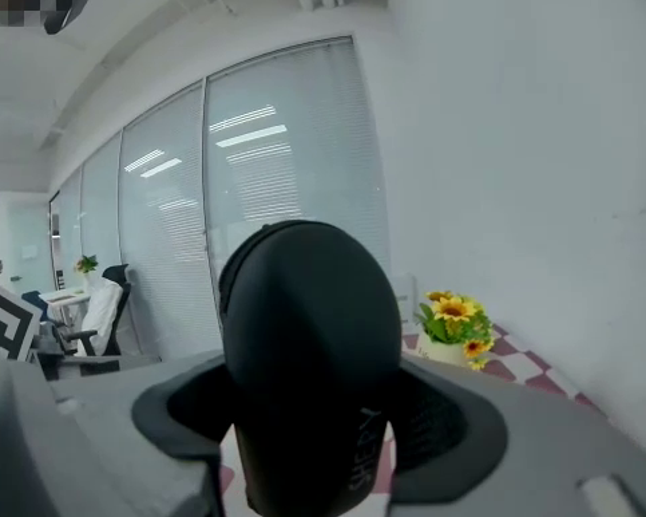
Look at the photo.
Input: Give the depth of the point at column 155, row 287 relative to the camera. Use mm. Digits only.
Output: 1305
Input: Estimate the distance between the camera and the point at column 253, row 180. Use mm. Digits only.
Output: 1098
Input: what is distance between the point at column 155, row 287 and the point at column 285, row 131
Use mm. Digits only.
Output: 1489
Input: Is the separation between the point at column 218, row 319 and the camera under 3000 mm? Yes or no?
Output: Yes.
